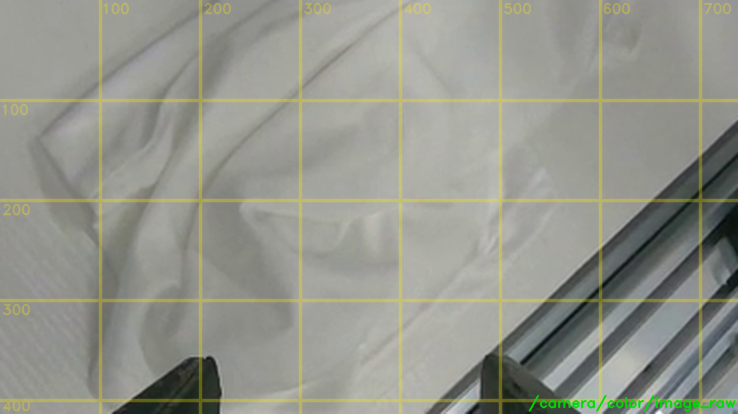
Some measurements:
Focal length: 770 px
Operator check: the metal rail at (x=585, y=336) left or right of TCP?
right
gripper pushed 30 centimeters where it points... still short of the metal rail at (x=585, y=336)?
nope
